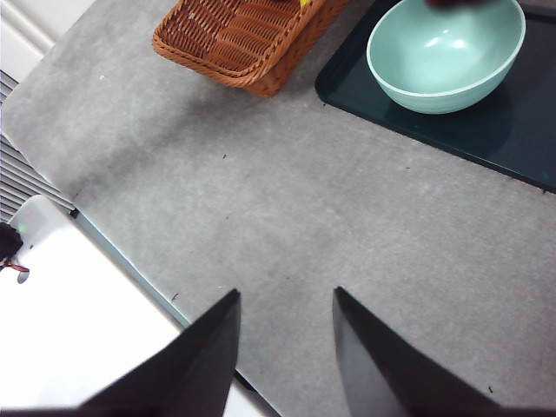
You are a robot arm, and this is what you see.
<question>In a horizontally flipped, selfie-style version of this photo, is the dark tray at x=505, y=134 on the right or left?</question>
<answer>Left</answer>
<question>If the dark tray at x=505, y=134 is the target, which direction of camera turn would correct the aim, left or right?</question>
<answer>Right</answer>
